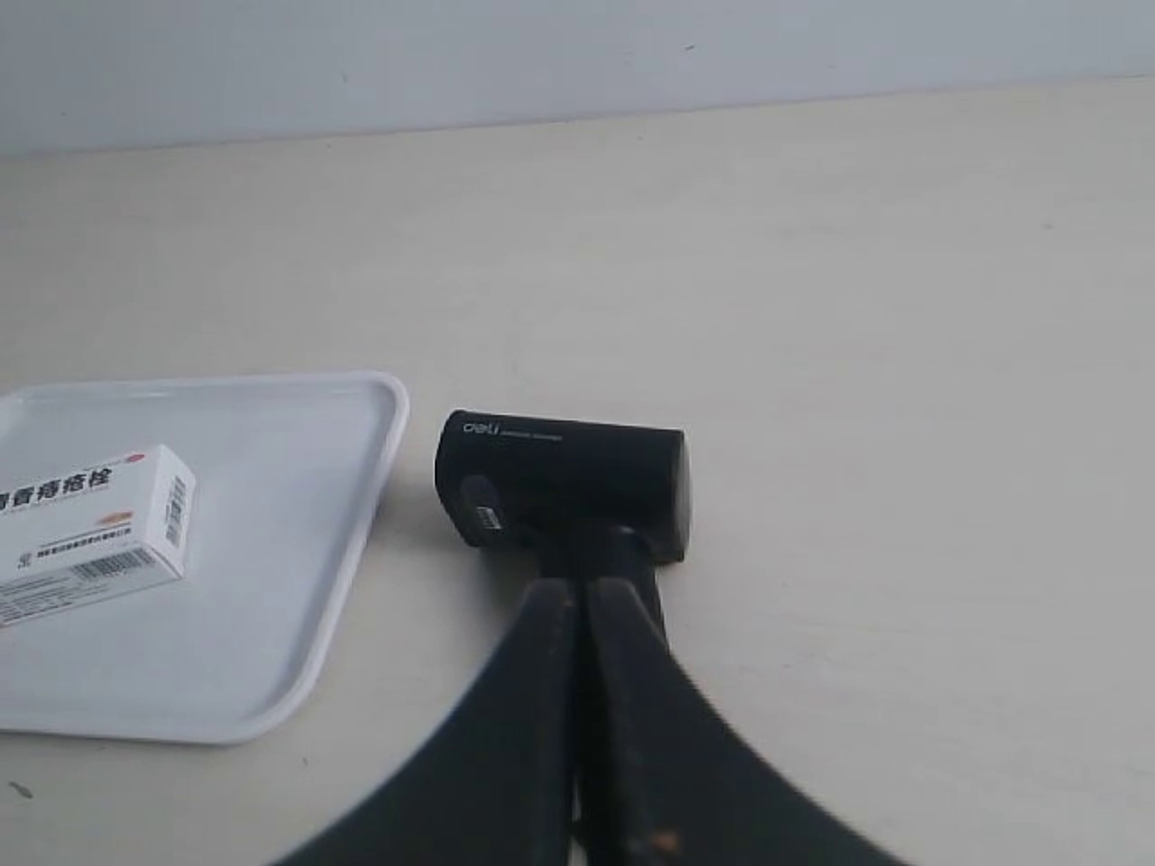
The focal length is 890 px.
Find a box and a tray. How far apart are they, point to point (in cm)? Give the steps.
Box: pixel (98, 531), depth ≈ 39.4 cm
Tray: pixel (206, 657), depth ≈ 37.6 cm
Gap in the image plane ≈ 7.5 cm
Depth gap = 39.4 − 37.6 = 1.8 cm
Total distance = √(gap in the image plane² + depth gap²) = √(7.5² + 1.8²) = 7.7 cm
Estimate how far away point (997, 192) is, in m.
0.482
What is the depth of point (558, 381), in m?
0.447
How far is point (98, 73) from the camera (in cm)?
64.9
